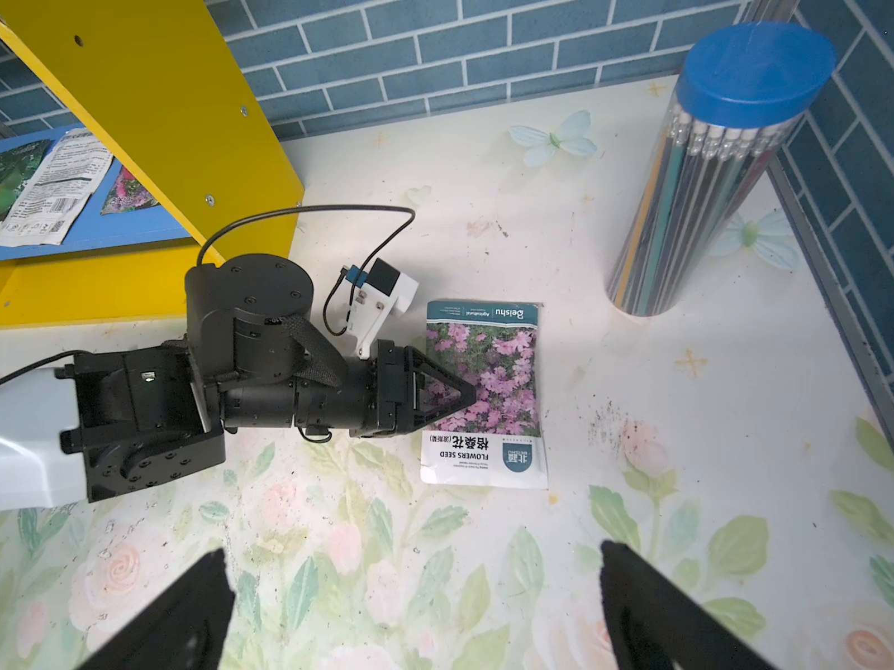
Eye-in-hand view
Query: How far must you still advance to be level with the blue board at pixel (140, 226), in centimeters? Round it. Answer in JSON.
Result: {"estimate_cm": 32}
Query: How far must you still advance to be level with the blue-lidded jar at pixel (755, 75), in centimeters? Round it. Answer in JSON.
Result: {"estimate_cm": 19}
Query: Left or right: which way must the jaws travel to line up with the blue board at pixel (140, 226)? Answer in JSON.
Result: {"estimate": "left"}
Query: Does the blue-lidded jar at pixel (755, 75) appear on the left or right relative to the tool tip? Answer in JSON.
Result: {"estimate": "right"}
